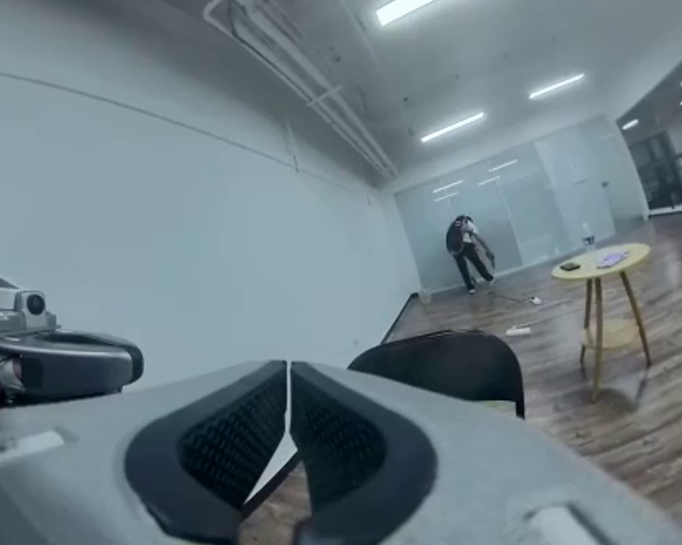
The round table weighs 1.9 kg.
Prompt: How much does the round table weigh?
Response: The round table weighs 1.9 kg.

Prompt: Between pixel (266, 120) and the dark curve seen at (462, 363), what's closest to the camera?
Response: The dark curve seen at (462, 363)

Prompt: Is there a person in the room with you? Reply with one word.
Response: Yes

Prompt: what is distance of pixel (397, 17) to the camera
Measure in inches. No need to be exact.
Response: 51 inches

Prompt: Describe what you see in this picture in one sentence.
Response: Beyond my gripper there is a mostly empty office-like room with a black-backed chair, a small round table holding a few items, and a person bending over near a frosted glass wall.

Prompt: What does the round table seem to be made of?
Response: The round table seems to be made of wood.

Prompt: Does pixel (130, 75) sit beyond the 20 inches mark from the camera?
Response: Yes

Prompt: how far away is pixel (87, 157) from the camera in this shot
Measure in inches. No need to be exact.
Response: 23 inches

